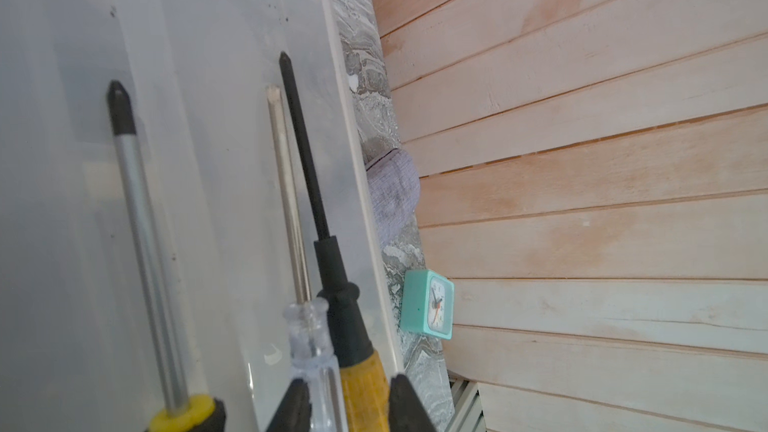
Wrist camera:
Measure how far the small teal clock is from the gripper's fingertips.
Estimated at 27.7 cm.
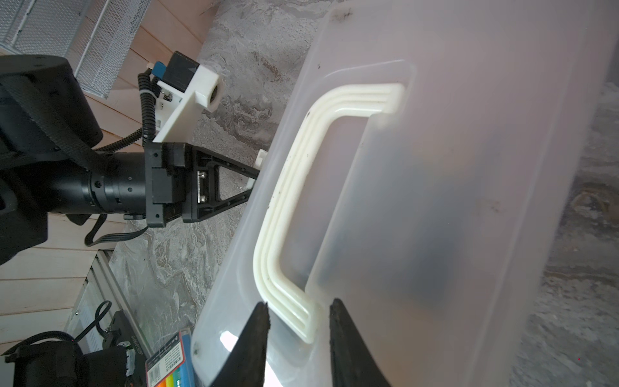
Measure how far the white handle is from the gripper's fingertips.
Estimated at 10.7 cm.
